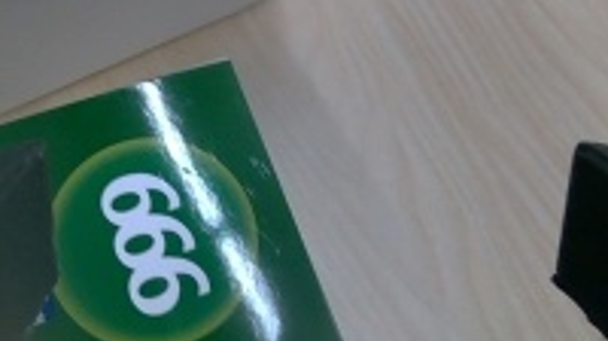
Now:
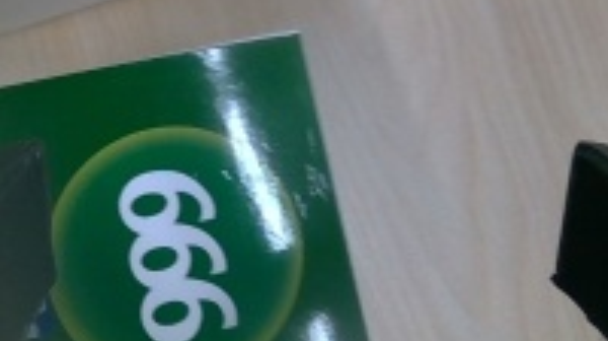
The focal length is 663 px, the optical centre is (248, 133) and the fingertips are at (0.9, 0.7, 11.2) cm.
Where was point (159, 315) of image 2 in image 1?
[144, 290]
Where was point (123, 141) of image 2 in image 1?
[98, 155]
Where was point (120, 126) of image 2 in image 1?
[95, 143]
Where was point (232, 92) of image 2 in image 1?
[183, 108]
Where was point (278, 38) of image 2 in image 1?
[214, 64]
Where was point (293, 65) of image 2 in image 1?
[229, 83]
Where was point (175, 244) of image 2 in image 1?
[151, 231]
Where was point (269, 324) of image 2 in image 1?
[236, 288]
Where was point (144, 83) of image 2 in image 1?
[112, 107]
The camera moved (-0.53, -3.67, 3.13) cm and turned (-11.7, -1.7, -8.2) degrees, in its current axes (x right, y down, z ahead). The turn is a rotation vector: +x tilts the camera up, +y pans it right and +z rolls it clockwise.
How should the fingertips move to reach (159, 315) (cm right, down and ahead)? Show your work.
In image 1: (144, 290)
Lens distortion: small
With the camera's turn undone = (144, 290) rotated by (11.7, 1.7, 8.2) degrees = (155, 137)
Disparity in y = 137 − 315 = -178 px
Pixels from centre = 137 − 133 = 4 px
Depth = (focal length × move down − pixels from centre × move ahead) / disparity = (663 × (-3.67) − 4 × 3.13) / (-178) = (-2433.21 − 12.52) / (-178) = -2445.73 / (-178) = 13.7 cm
Right of the camera = (x − centre x) × depth / focal length = (159 − 248) × 13.7 / 663 = -1.8 cm
Down from the camera = (y − centre y) × depth / focal length = (315 − 133) × 13.7 / 663 = 3.8 cm
From the fingertips = (right, down, depth) − fingertips = (-1.8, 3.8, 13.7) − (0.9, 0.7, 11.2) = (-2.7, 3.1, 2.5) cm
Between the fingers? no
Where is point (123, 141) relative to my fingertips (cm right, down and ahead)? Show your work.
In image 1: (98, 155)
Lens distortion: small
With the camera's turn undone = (98, 155) rotated by (11.7, 1.7, 8.2) degrees = (124, -1)
Disparity in y = -1 − 141 = -142 px
Pixels from centre = -1 − 133 = -134 px
Depth = (focal length × move down − pixels from centre × move ahead) / disparity = (663 × (-3.67) − (-134) × 3.13) / (-142) = (-2433.21 − (-419.42)) / (-142) = -2013.79 / (-142) = 14.2 cm
Right of the camera = (x − centre x) × depth / focal length = (123 − 248) × 14.2 / 663 = -2.7 cm
Down from the camera = (y − centre y) × depth / focal length = (141 − 133) × 14.2 / 663 = 0.2 cm
From the fingertips = (right, down, depth) − fingertips = (-2.7, 0.2, 14.2) − (0.9, 0.7, 11.2) = (-3.6, -0.5, 3.0) cm
Between the fingers? no
